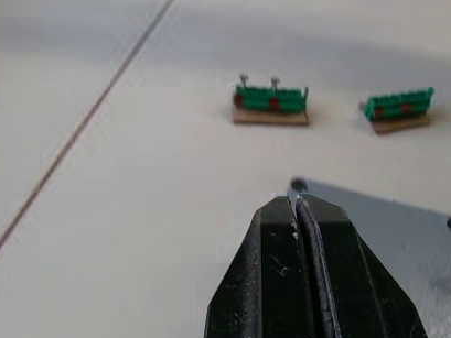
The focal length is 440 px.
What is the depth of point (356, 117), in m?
0.294
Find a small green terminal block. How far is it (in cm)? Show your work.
Location: (271, 98)
Edges: (234, 89), (306, 99)
Size in pixels = sqrt((306 - 234)**2 + (99 - 89)**2) = 73 px
Real size ~ 4.8 cm
Depth = focal length * real size / size in pixels = 440 * 4.8 / 73 = 28.9 cm
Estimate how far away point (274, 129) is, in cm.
28.1
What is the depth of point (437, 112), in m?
0.304
